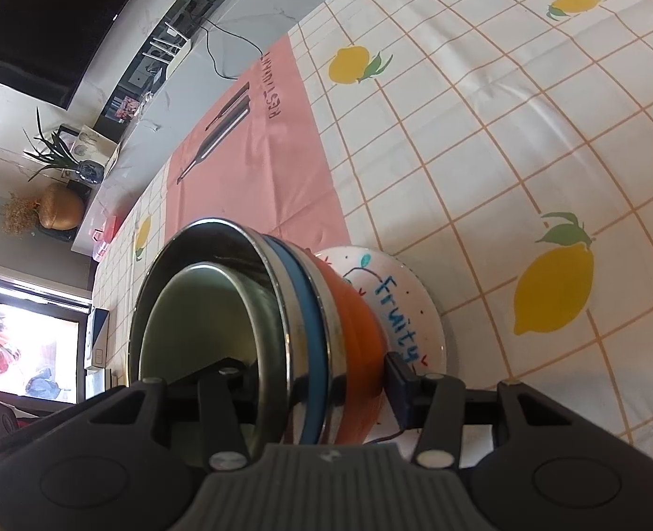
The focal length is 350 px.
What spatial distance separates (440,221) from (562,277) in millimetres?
80

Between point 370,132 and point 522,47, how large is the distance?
0.448 feet

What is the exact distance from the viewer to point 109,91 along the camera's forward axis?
1.432m

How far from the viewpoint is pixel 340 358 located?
0.354 feet

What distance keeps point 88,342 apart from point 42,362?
2.509 m

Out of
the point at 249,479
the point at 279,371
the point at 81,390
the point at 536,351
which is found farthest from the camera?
the point at 81,390

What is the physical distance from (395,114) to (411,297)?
0.481 feet

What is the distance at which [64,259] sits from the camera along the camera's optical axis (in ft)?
6.852

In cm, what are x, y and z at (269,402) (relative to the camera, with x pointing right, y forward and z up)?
(-1.6, 9.4, -3.9)

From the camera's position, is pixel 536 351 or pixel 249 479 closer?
pixel 249 479

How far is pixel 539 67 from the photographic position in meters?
0.174

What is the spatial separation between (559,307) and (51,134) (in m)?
2.269

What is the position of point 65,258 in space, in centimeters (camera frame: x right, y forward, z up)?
(-193.7, 209.4, 6.5)

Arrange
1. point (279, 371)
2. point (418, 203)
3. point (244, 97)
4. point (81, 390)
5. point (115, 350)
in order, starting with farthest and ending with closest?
point (81, 390) → point (115, 350) → point (244, 97) → point (418, 203) → point (279, 371)

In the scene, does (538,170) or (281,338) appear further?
(538,170)

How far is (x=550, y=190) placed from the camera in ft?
0.525

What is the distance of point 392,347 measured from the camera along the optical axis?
0.185 meters

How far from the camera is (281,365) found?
0.100 m

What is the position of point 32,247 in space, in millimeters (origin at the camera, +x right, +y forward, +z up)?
(-2101, 1864, 147)

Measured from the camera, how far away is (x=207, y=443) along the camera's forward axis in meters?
0.060

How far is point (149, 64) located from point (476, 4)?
170.8 centimetres

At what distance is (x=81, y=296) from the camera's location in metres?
2.171

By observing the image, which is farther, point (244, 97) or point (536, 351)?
point (244, 97)
